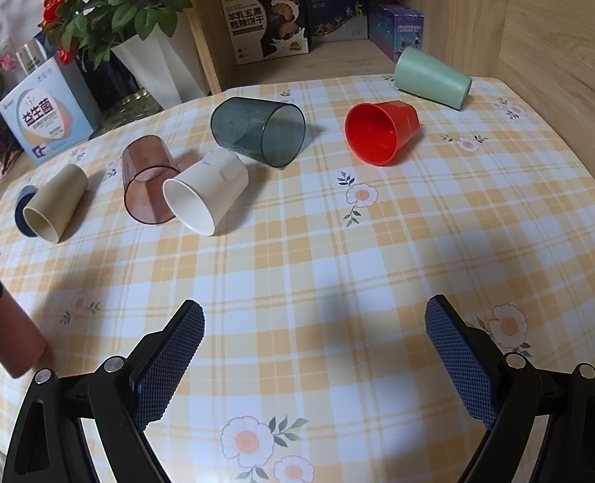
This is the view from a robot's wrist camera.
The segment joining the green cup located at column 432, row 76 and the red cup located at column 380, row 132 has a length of 14 centimeters.
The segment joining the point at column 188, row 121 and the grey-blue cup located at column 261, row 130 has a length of 22 centimeters.
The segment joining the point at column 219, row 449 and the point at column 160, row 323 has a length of 12 centimeters.
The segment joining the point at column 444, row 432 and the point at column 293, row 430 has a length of 10 centimeters.
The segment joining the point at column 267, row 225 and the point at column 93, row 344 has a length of 22 centimeters.
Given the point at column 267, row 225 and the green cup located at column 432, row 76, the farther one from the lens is the green cup located at column 432, row 76.
